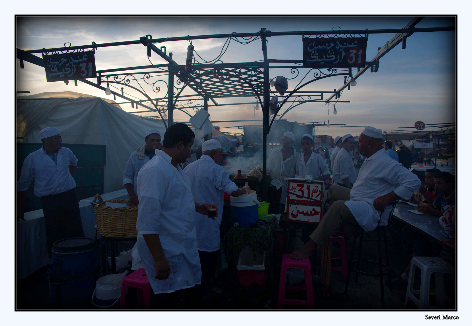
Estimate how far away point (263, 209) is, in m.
3.58
